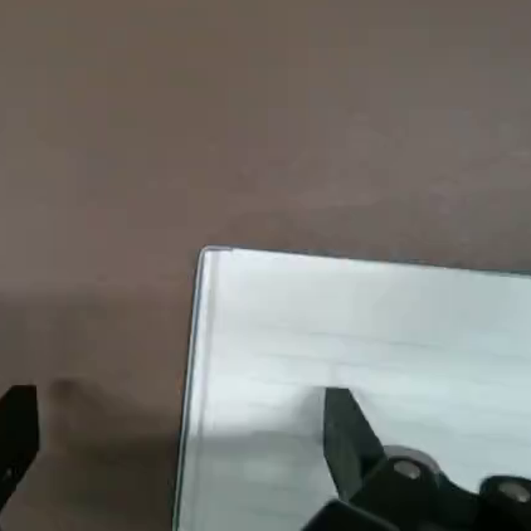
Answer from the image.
How far laterally do the gripper fingers have to travel to be aligned with the notebook, in m? Use signs: + is left.

-0.090

Looking through the wrist camera, do I go up or down to face the notebook head-on?

up

How far away does the notebook sit from the point where this was shot, in m?

0.147

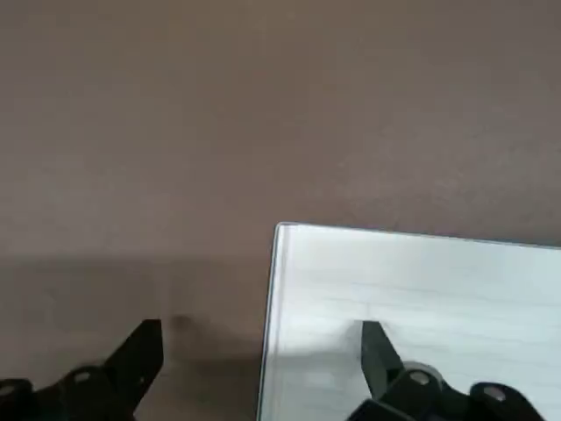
How far laterally do the gripper fingers have to travel to be aligned with the notebook, in m? Count left as positive.

-0.089

Looking through the wrist camera, do I go up or down to face the notebook head-on?

up

How far away does the notebook sit from the point where this was shot, in m?

0.147

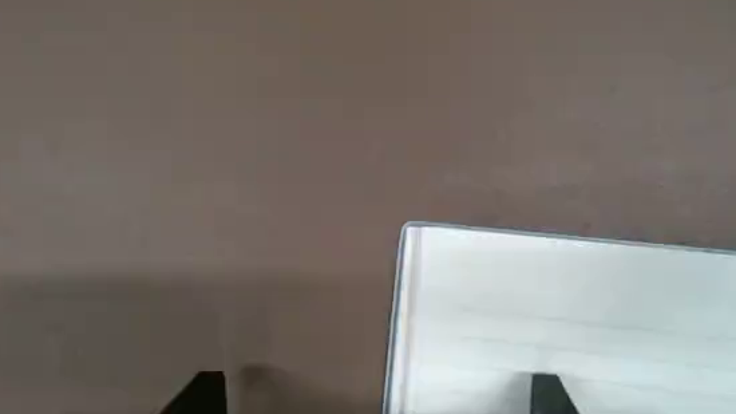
How far laterally do the gripper fingers have to travel to be aligned with the notebook, in m? Count left as positive.

-0.088

Looking through the wrist camera, do I go up or down to face the notebook head-on?

up

How far away does the notebook sit from the point where this was shot, in m?

0.146

